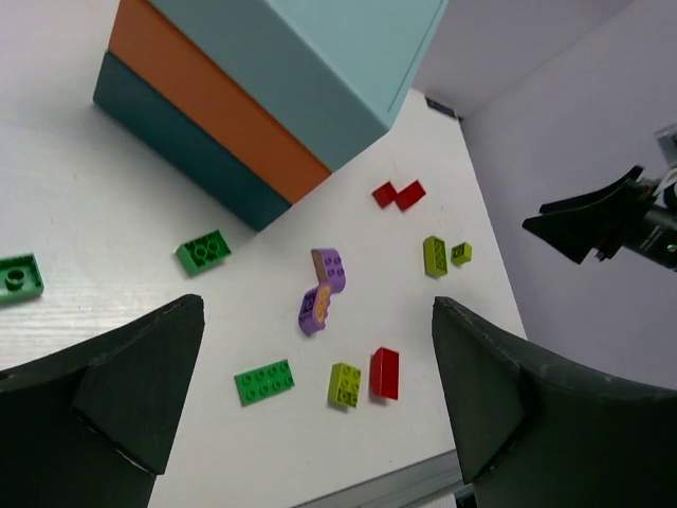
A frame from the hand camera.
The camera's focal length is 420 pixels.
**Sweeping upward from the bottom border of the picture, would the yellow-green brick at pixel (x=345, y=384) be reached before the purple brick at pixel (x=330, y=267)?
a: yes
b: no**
a: yes

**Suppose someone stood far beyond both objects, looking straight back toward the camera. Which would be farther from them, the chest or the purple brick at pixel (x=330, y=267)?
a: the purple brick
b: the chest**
b: the chest

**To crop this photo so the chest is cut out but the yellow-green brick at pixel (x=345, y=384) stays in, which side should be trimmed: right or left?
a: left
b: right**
a: left

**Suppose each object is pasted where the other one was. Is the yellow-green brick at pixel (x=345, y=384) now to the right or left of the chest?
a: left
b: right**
a: left

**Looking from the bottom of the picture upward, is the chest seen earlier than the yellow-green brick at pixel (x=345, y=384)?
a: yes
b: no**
b: no

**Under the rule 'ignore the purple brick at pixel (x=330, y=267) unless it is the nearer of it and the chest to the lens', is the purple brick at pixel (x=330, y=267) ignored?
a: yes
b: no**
a: yes

